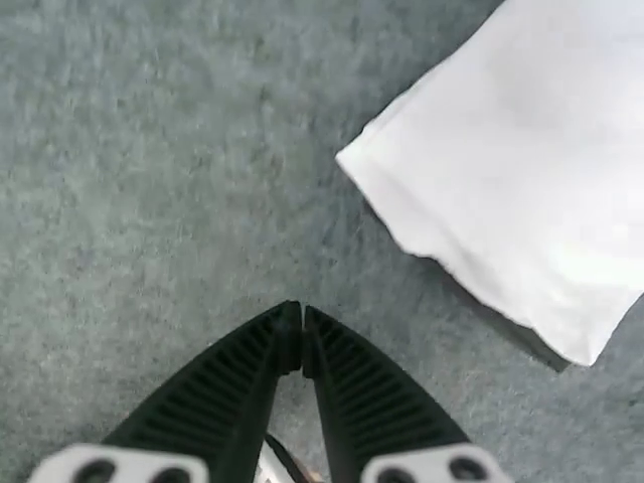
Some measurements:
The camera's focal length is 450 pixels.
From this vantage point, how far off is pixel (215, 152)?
The camera is 235 millimetres from pixel (215, 152).
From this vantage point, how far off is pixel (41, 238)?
The camera is 240 millimetres from pixel (41, 238).
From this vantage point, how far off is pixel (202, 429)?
The camera is 85 millimetres from pixel (202, 429).
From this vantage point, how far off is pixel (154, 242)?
The camera is 244 millimetres from pixel (154, 242).
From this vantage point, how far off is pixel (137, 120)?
The camera is 229 millimetres from pixel (137, 120).
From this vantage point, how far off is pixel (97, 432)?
The camera is 268 millimetres from pixel (97, 432).
